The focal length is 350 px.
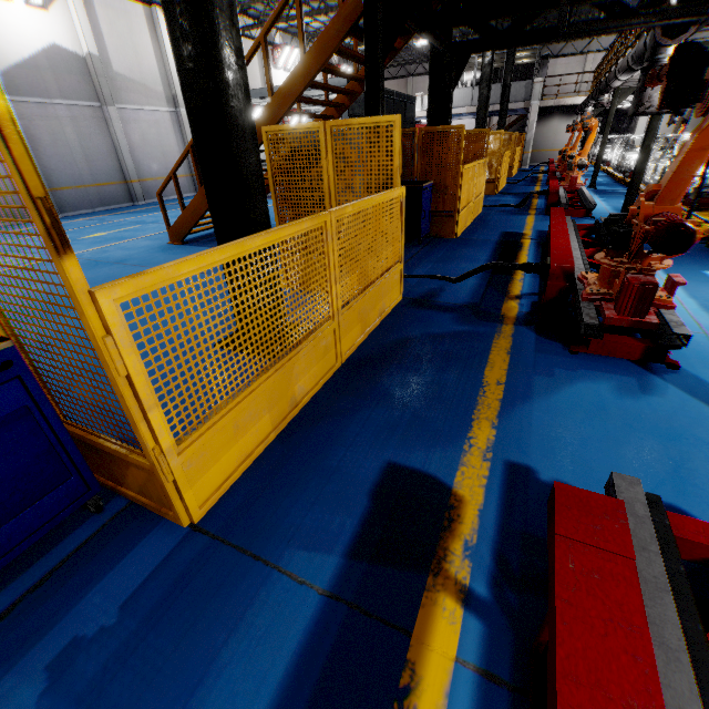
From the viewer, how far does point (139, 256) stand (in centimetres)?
821

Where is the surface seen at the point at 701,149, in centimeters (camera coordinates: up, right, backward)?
(194, 328, -335)

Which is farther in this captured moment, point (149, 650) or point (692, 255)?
point (692, 255)

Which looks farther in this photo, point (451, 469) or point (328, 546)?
point (451, 469)

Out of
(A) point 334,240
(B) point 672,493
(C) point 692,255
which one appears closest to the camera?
(B) point 672,493

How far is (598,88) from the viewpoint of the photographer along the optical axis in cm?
1333

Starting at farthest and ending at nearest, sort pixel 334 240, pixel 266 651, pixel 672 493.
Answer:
pixel 334 240, pixel 672 493, pixel 266 651

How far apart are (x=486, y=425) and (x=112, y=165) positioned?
20.3 m

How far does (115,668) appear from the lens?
158 centimetres

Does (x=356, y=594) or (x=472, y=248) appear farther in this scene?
(x=472, y=248)

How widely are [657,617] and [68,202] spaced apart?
2040 centimetres

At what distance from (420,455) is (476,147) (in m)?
11.2

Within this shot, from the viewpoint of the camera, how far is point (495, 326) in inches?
169

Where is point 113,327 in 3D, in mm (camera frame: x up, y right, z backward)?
(116, -1028, -1513)

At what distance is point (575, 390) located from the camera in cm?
314

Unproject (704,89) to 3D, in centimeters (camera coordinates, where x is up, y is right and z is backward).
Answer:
(239, 314, -319)

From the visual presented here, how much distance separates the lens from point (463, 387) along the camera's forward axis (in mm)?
3262

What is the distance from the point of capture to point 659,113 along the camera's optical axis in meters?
6.81

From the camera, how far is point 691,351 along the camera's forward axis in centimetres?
360

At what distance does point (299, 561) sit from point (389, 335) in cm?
275

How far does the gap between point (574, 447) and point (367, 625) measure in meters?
1.88

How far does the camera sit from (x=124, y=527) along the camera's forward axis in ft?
7.14

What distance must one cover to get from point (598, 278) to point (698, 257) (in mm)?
4041
